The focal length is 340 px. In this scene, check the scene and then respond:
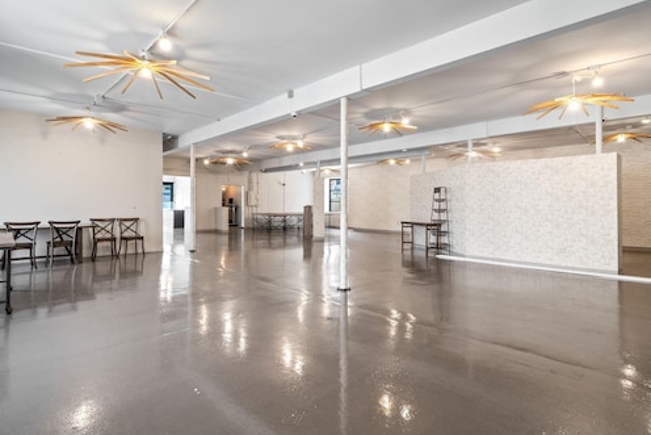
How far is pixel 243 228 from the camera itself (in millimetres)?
17186

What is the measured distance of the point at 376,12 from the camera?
371cm

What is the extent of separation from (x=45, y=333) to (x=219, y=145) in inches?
355

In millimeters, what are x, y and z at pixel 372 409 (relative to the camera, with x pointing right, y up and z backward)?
(293, -1197, -2258)

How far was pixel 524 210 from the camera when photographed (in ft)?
25.0

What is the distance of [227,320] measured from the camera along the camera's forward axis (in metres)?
3.95

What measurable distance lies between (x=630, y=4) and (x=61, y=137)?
1047 cm

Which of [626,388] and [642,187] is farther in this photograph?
[642,187]

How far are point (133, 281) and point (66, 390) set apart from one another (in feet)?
12.3

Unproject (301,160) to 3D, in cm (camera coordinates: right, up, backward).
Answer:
(-105, 246, -1460)

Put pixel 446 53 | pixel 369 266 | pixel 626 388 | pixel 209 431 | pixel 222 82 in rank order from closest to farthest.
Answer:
1. pixel 209 431
2. pixel 626 388
3. pixel 446 53
4. pixel 222 82
5. pixel 369 266

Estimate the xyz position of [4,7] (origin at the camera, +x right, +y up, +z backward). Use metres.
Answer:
(-3.45, 2.27, -3.54)

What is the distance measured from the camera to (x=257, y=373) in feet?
8.93

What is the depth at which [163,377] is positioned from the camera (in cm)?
266

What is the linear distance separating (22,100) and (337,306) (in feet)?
25.1

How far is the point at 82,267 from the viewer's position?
7286mm

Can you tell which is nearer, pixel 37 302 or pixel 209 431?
pixel 209 431

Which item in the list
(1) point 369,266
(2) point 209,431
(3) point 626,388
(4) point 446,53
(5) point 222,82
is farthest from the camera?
(1) point 369,266

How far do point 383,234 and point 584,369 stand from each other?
12.3 meters

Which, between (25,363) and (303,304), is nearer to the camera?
(25,363)

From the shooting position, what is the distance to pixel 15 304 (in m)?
4.57

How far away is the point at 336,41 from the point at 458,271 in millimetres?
5001

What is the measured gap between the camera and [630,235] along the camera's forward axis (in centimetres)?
1017
